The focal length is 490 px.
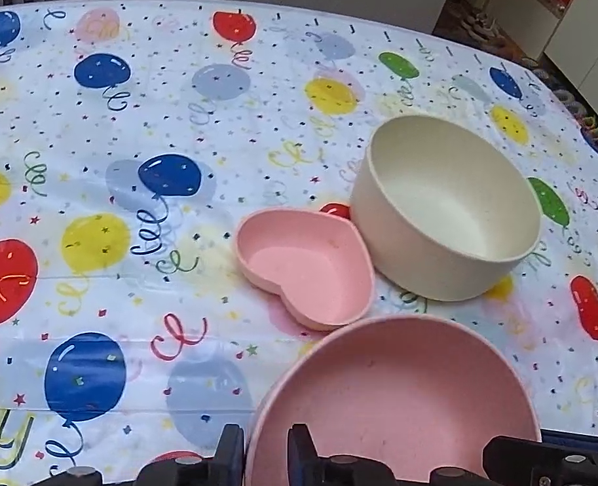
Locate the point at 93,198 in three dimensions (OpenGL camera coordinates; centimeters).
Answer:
(-11.7, 2.9, -26.6)

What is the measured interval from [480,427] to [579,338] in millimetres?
160

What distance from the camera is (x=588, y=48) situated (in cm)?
197.0

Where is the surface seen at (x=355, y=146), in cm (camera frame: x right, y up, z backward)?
(4.1, 7.1, -35.1)

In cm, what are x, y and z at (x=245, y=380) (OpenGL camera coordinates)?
(-2.5, -6.3, -22.0)

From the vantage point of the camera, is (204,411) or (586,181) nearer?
(204,411)

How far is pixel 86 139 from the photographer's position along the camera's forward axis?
29.4 cm

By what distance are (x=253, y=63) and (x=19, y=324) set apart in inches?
11.01

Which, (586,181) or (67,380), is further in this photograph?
(586,181)

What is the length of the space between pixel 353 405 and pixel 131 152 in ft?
0.686

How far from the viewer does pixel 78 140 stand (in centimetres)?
29.2

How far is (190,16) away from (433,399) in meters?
0.373

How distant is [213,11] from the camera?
0.416 meters

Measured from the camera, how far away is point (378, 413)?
18.8cm

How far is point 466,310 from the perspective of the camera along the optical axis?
0.907 ft

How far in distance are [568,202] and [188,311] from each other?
341 millimetres

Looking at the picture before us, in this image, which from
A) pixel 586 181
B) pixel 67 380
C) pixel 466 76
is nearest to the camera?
pixel 67 380

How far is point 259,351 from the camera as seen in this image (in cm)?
23.1

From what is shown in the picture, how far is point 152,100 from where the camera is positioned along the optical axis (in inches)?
13.14

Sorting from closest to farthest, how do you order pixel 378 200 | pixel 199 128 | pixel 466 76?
1. pixel 378 200
2. pixel 199 128
3. pixel 466 76

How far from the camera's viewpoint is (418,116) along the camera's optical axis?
294mm

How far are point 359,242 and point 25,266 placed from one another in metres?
0.179

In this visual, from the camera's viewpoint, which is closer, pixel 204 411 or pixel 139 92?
pixel 204 411
